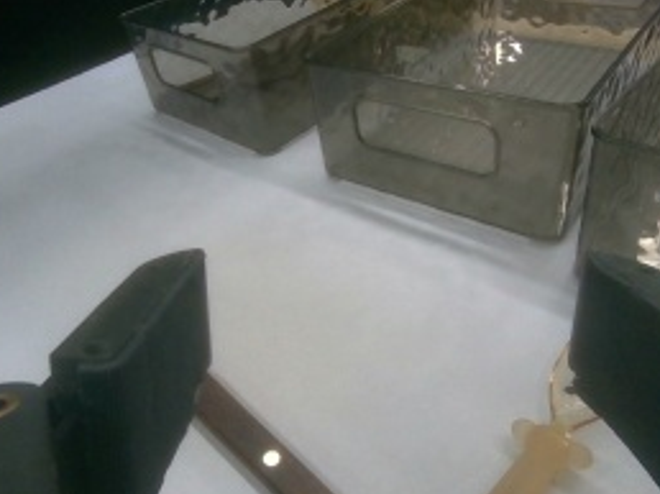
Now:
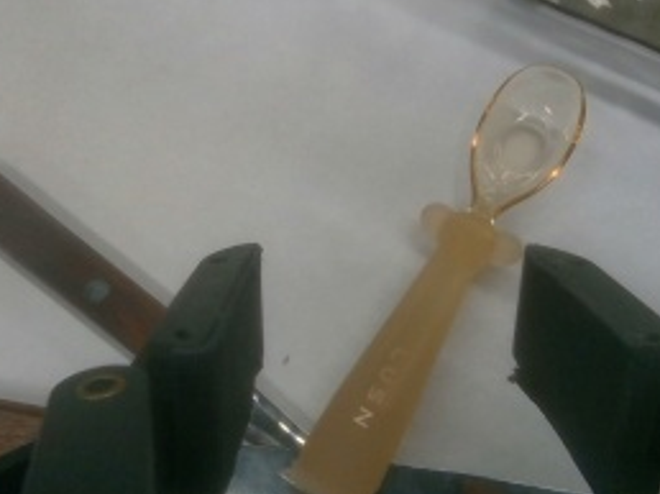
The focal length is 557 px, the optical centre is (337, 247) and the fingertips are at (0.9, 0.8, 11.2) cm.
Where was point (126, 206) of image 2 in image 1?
[293, 406]
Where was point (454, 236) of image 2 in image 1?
[535, 444]
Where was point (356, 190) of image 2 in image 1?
[461, 407]
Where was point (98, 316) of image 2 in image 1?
[268, 479]
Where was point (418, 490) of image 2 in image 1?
out of view
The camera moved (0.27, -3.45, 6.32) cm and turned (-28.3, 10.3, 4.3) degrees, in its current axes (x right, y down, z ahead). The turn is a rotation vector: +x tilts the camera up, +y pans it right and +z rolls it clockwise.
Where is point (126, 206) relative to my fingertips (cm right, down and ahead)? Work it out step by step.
In image 1: (293, 406)
Lens distortion: small
Corrected for the turn = (293, 406) rotated by (28.3, -10.3, -4.3) degrees = (191, 132)
Shift in y = 132 - 206 = -74 px
Pixels from centre = 132 - 247 = -115 px
Depth = (focal length * move down - pixels from centre * move ahead) / shift = (557 * (-3.45) - (-115) * 6.32) / (-74) = (-1921.65 - (-726.8)) / (-74) = -1194.85 / (-74) = 16.1 cm
Right of the camera = (x - centre x) * depth / focal length = (126 - 337) * 16.1 / 557 = -6.1 cm
Down from the camera = (y - centre y) * depth / focal length = (206 - 247) * 16.1 / 557 = -1.2 cm
Offset = (right, down, depth) - fingertips = (-6.1, -1.2, 16.1) - (0.9, 0.8, 11.2) = (-7.0, -2.0, 4.9) cm
Between the fingers? no
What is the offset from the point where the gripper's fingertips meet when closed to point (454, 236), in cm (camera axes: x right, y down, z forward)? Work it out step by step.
In image 1: (535, 444)
Lens distortion: small
Corrected for the turn = (535, 444) rotated by (28.3, -10.3, -4.3) degrees = (424, 147)
Shift in y = 147 - 236 = -89 px
Pixels from centre = 147 - 247 = -100 px
Depth = (focal length * move down - pixels from centre * move ahead) / shift = (557 * (-3.45) - (-100) * 6.32) / (-89) = (-1921.65 - (-632)) / (-89) = -1289.65 / (-89) = 14.5 cm
Right of the camera = (x - centre x) * depth / focal length = (454 - 337) * 14.5 / 557 = 3.0 cm
Down from the camera = (y - centre y) * depth / focal length = (236 - 247) * 14.5 / 557 = -0.3 cm
Offset = (right, down, depth) - fingertips = (3.0, -0.3, 14.5) - (0.9, 0.8, 11.2) = (2.1, -1.1, 3.3) cm
Between the fingers? no
